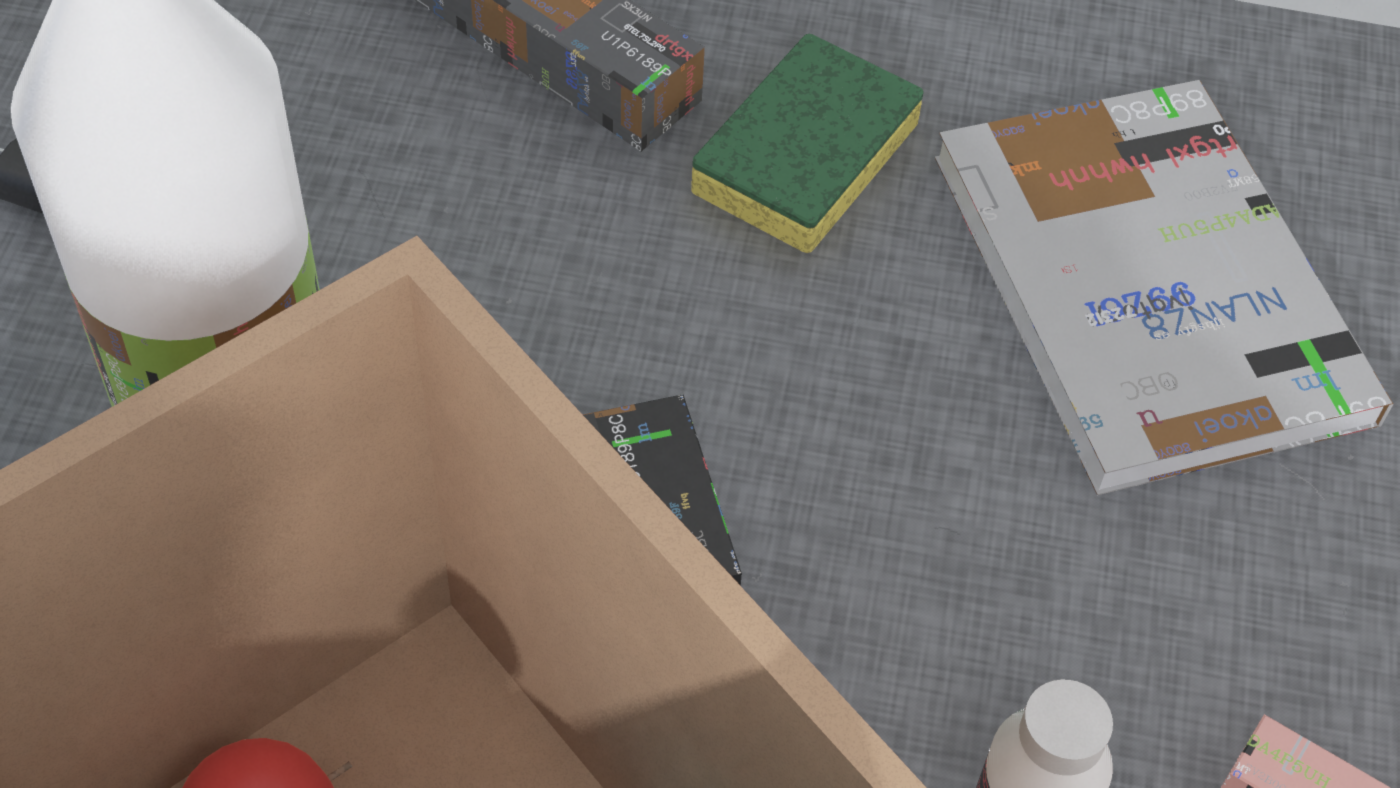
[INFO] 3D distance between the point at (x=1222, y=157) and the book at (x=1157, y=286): 90 mm
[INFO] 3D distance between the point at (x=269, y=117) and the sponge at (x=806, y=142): 344 mm
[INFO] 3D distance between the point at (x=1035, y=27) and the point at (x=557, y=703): 463 mm
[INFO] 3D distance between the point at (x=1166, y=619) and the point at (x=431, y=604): 303 mm
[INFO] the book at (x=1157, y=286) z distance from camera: 916 mm
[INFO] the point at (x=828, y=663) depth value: 820 mm
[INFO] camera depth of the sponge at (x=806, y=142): 950 mm
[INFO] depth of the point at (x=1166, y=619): 837 mm
